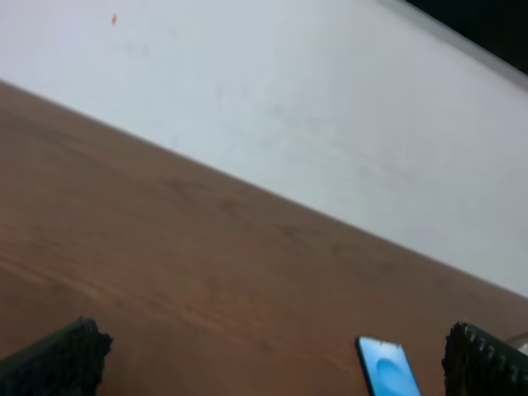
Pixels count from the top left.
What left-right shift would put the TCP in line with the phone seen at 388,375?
Right: 0.134 metres

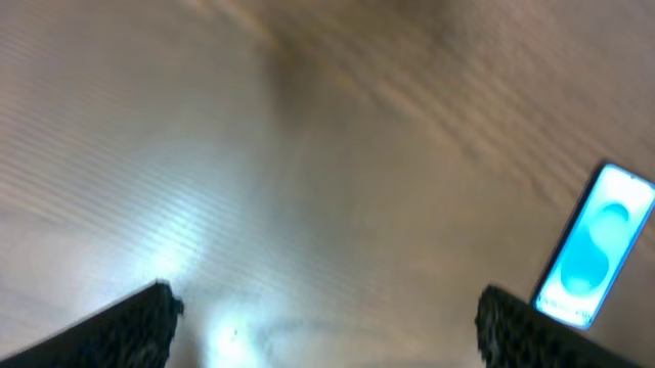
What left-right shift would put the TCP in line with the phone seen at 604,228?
Right: 0.264 metres

